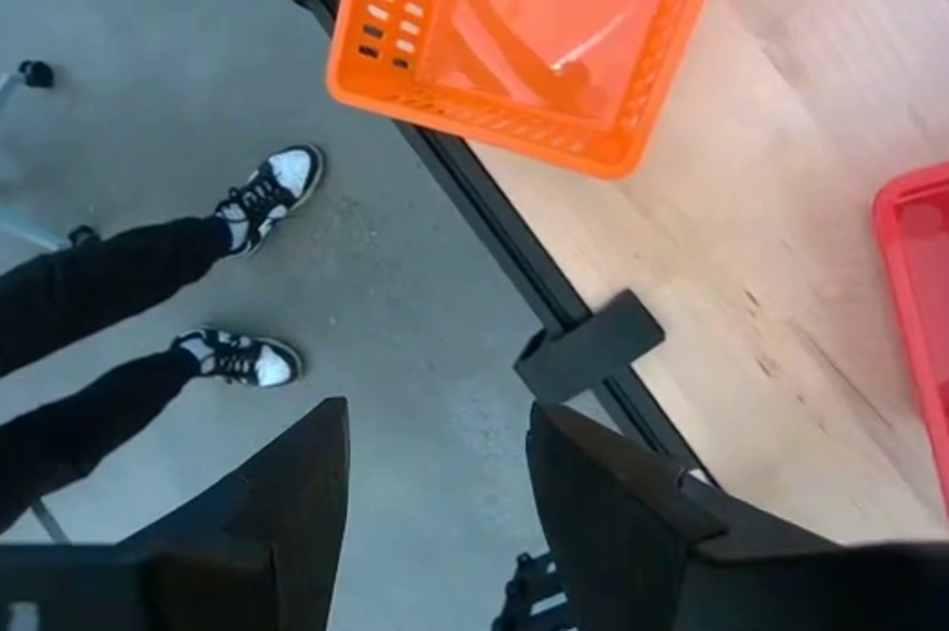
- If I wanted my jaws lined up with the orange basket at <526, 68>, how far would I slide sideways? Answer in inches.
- 1.8 in to the right to line up with the orange basket at <526, 68>.
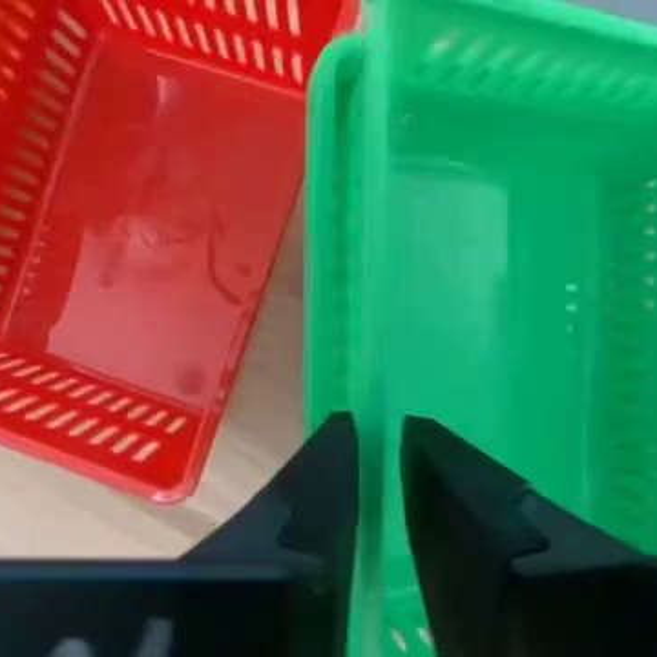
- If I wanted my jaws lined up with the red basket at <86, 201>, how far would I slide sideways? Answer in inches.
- 4.3 in to the left to line up with the red basket at <86, 201>.
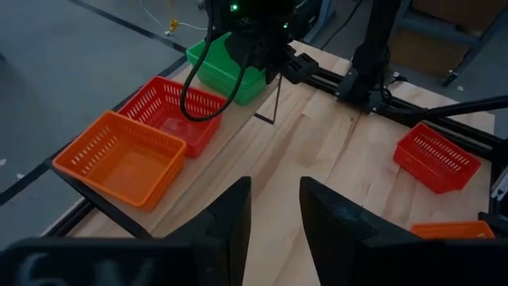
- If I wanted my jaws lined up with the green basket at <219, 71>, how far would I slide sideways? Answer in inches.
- 3.0 in to the left to line up with the green basket at <219, 71>.
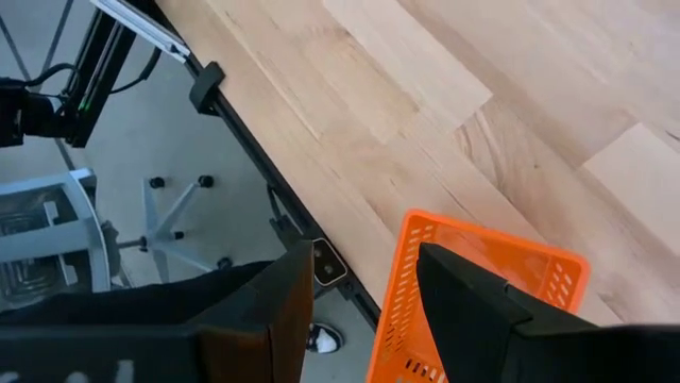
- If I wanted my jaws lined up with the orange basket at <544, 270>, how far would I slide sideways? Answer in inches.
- 5.6 in to the right to line up with the orange basket at <544, 270>.
